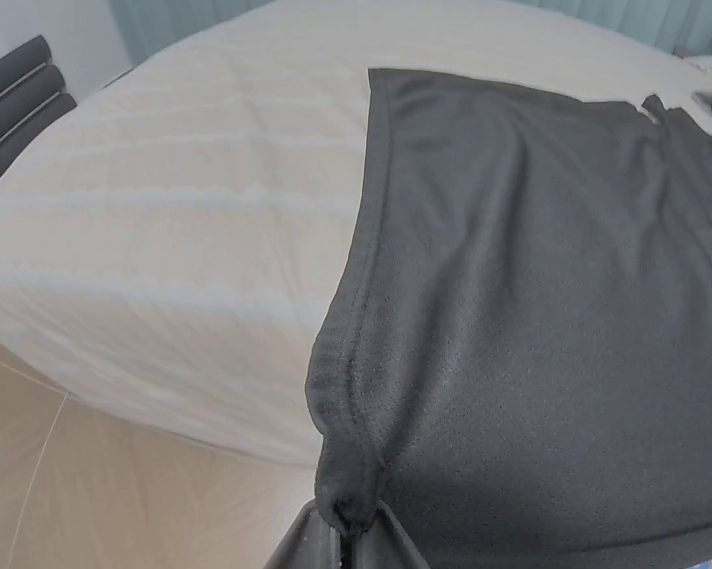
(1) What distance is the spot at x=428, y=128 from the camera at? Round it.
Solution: About 26 cm
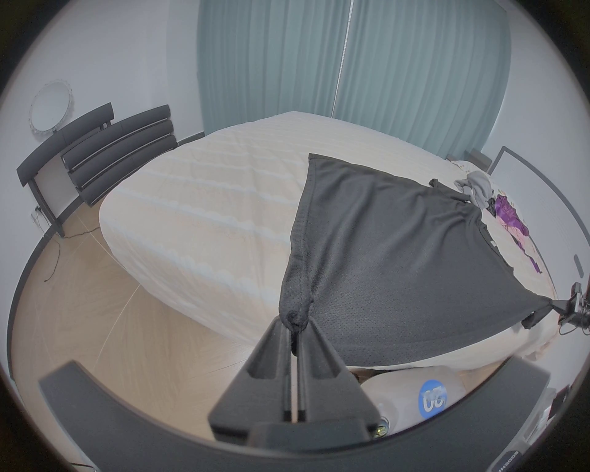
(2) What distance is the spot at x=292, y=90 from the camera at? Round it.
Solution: About 120 cm
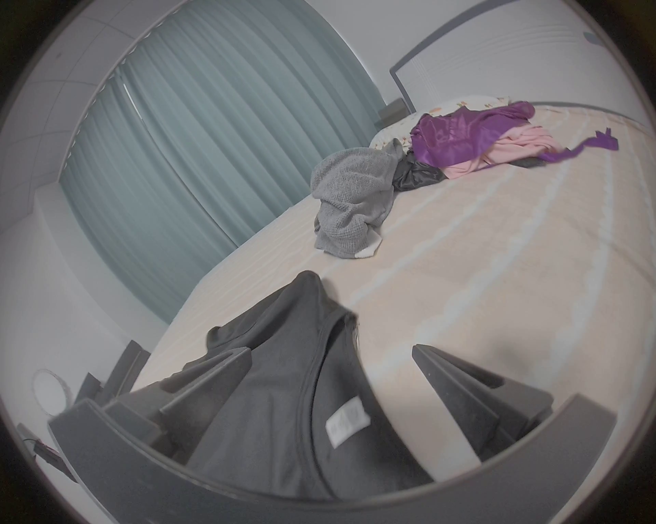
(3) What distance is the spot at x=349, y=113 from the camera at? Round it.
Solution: About 115 cm
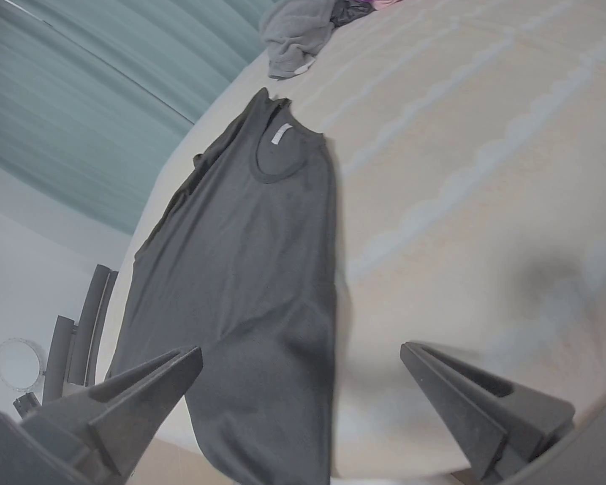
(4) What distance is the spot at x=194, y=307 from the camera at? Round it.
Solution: About 21 cm
